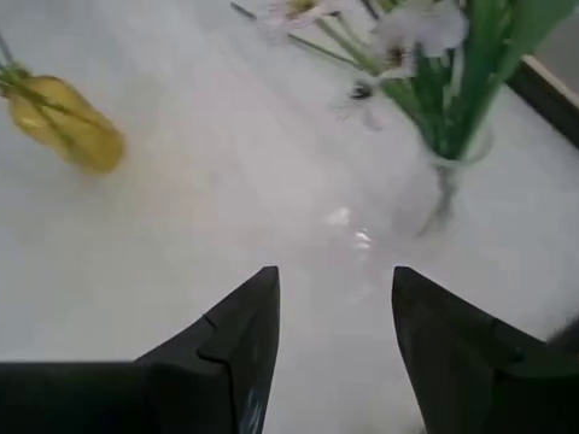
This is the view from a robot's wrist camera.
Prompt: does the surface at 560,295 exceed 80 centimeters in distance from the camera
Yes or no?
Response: No

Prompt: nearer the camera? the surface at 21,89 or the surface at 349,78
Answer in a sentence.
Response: Of the surface at 21,89 and the surface at 349,78, the lower depth value goes to the surface at 21,89.

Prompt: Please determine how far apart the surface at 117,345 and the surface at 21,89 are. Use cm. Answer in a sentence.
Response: Measured in 3D, the distance from the surface at 117,345 to the surface at 21,89 is 24.6 centimeters.

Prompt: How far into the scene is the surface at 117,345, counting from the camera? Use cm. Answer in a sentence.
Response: The distance from the camera to the surface at 117,345 comes out to 36.7 centimeters.

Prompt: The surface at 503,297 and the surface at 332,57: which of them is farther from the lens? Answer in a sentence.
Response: Between the surface at 503,297 and the surface at 332,57, the more distant from the lens is the surface at 332,57.

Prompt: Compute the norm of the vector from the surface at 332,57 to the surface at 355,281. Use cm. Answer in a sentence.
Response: A straight line from the surface at 332,57 to the surface at 355,281 would be 25.5 centimeters long.

